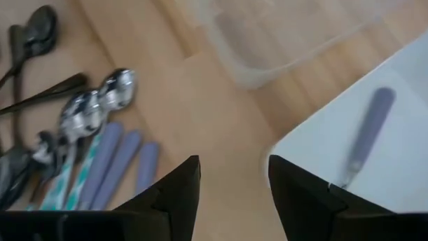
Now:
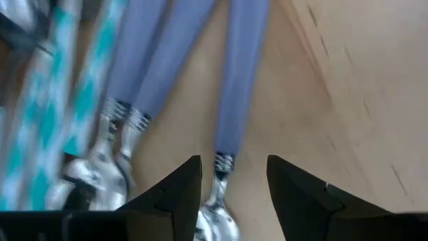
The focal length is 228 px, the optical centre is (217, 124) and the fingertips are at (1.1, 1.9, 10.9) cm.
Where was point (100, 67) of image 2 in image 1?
[81, 186]
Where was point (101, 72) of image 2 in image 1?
[81, 188]
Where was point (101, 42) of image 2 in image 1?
[82, 174]
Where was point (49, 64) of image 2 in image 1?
[57, 185]
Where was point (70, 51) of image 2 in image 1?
[67, 178]
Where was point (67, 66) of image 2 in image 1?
[65, 185]
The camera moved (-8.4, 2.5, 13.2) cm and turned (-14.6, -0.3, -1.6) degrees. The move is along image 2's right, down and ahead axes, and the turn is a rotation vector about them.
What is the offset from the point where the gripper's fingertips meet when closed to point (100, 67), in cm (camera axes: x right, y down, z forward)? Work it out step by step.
Match in image 1: (81, 186)
Lens distortion: small
Corrected for the turn = (81, 186) rotated by (14.6, 0.3, 1.6) degrees = (86, 123)
Disparity in y = 123 - 67 = 56 px
Pixels from centre = 123 - 124 = -1 px
Depth = (focal length * move down - pixels from centre * move ahead) / disparity = (228 * 2.5 - (-1) * 13.2) / 56 = (570 - (-13.2)) / 56 = 583.2 / 56 = 10.4 cm
Right of the camera = (x - centre x) * depth / focal length = (100 - 217) * 10.4 / 228 = -5.3 cm
Down from the camera = (y - centre y) * depth / focal length = (67 - 124) * 10.4 / 228 = -2.6 cm
From the fingertips = (right, down, depth) - fingertips = (-5.3, -2.6, 10.4) - (1.1, 1.9, 10.9) = (-6.4, -4.5, -0.5) cm
Would closing now pinch that exact spot? no
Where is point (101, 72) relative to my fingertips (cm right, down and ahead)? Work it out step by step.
Match in image 1: (81, 188)
Lens distortion: small
Corrected for the turn = (81, 188) rotated by (14.6, 0.3, 1.6) degrees = (86, 125)
Disparity in y = 125 - 72 = 53 px
Pixels from centre = 125 - 124 = 1 px
Depth = (focal length * move down - pixels from centre * move ahead) / disparity = (228 * 2.5 - 1 * 13.2) / 53 = (570 - 13.2) / 53 = 556.8 / 53 = 10.5 cm
Right of the camera = (x - centre x) * depth / focal length = (101 - 217) * 10.5 / 228 = -5.3 cm
Down from the camera = (y - centre y) * depth / focal length = (72 - 124) * 10.5 / 228 = -2.4 cm
From the fingertips = (right, down, depth) - fingertips = (-5.3, -2.4, 10.5) - (1.1, 1.9, 10.9) = (-6.4, -4.3, -0.4) cm
Would closing now pinch that exact spot? no
